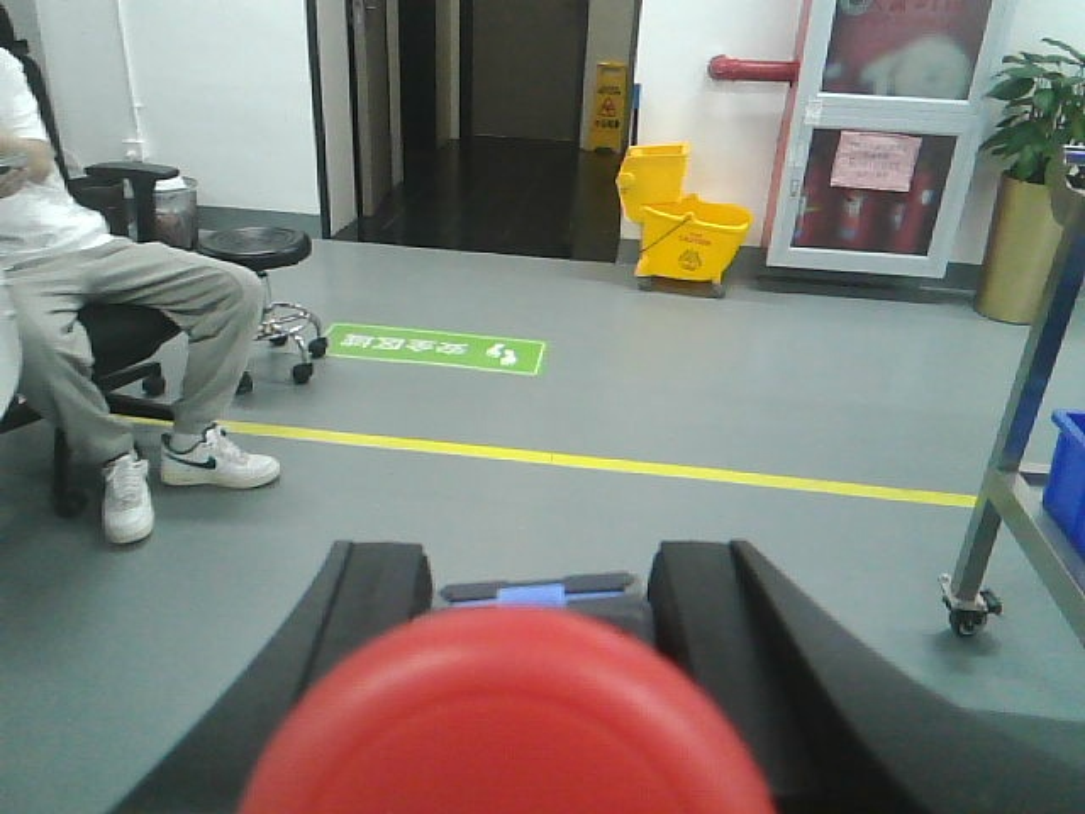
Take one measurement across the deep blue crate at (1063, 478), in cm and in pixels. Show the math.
Physical size ≈ 19.0 cm
Endpoints: (1063, 411), (1063, 531)
Apparent size = 531 - 411 = 120 px
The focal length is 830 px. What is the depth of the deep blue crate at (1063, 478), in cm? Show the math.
Distance = focal length * physical size / apparent size = 830 * 19.0 / 120 = 131.4 cm
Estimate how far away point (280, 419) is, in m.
2.319
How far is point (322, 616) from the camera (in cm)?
9.5
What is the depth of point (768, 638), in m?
0.094
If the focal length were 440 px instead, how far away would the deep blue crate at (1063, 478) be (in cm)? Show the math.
Distance = focal length * physical size / apparent size = 440 * 19.0 / 120 = 69.7 cm
